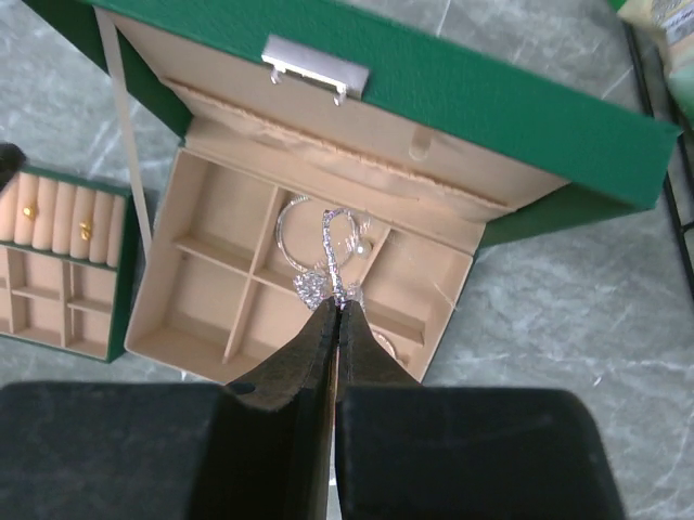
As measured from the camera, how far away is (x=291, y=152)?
294mm

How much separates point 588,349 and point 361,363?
354mm

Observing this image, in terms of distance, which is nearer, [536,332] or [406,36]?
[406,36]

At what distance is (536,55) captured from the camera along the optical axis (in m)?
0.330

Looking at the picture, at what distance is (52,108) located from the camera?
36.1 cm

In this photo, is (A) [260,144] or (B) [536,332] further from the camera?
(B) [536,332]

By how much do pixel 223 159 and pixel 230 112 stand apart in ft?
0.189

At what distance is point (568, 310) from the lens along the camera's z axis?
0.366 metres

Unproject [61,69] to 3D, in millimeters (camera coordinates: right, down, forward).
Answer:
(-247, -158, 354)

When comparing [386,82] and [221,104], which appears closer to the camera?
[386,82]

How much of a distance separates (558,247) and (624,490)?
0.801 ft

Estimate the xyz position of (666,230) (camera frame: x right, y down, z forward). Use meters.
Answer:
(0.257, -0.023, 0.348)

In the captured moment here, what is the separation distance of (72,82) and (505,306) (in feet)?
1.364

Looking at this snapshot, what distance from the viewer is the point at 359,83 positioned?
128 mm

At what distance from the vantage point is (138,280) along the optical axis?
15.10 inches

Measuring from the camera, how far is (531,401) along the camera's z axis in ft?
0.108

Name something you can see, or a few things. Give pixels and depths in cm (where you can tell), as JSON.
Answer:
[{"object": "open green box", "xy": [455, 98], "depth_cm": 13.3}, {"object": "bangle", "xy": [279, 237]}]

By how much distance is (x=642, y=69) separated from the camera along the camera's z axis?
0.324 metres
